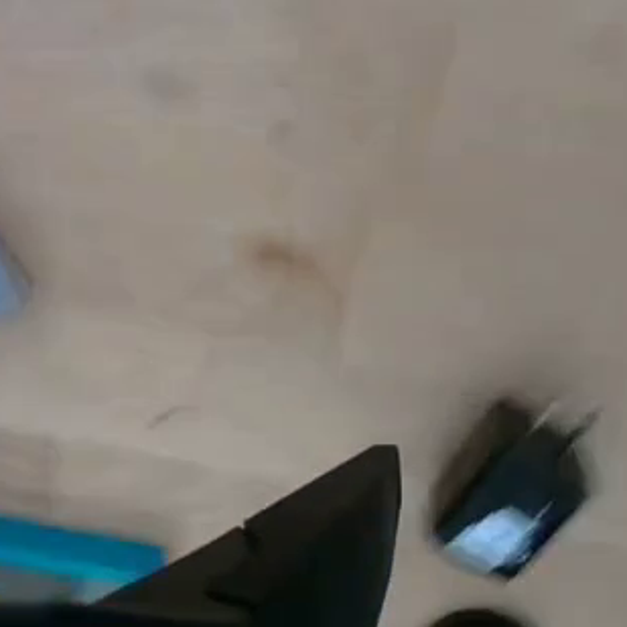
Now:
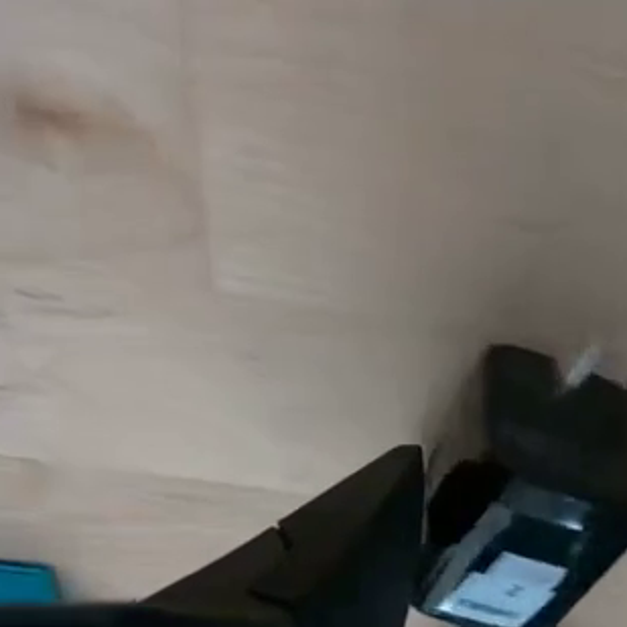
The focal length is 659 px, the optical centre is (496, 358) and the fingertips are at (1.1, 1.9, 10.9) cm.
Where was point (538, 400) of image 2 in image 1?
[519, 437]
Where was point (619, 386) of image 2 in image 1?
[565, 431]
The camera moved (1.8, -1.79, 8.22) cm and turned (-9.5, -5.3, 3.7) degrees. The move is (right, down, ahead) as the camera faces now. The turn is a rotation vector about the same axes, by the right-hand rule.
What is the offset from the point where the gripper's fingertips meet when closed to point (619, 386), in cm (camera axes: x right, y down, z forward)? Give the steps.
In image 1: (565, 431)
Lens distortion: small
Without the rotation = (565, 431) rotated by (9.5, 5.3, -3.7) degrees = (628, 315)
Parallax in y = 315 − 386 = -71 px
Pixels from centre = 315 − 358 = -43 px
Depth = (focal length × move down − pixels from centre × move ahead) / parallax = (659 × (-1.79) − (-43) × 8.22) / (-71) = (-1179.61 − (-353.46)) / (-71) = -826.15 / (-71) = 11.6 cm
Right of the camera = (x − centre x) × depth / focal length = (619 − 496) × 11.6 / 659 = 2.2 cm
Down from the camera = (y − centre y) × depth / focal length = (386 − 358) × 11.6 / 659 = 0.5 cm
From the fingertips = (right, down, depth) − fingertips = (2.2, 0.5, 11.6) − (1.1, 1.9, 10.9) = (1.1, -1.4, 0.7) cm
Is that point where the fingertips would close? maybe
